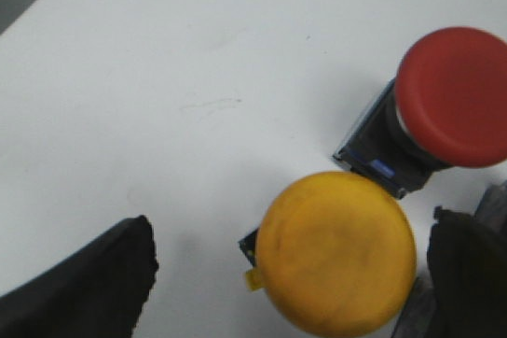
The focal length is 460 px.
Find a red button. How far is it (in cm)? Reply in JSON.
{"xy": [465, 92], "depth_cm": 11.9}
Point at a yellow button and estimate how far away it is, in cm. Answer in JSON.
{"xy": [335, 251], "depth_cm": 10.6}
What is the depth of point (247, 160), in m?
0.183
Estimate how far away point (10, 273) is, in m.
0.163
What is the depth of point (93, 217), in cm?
17.1
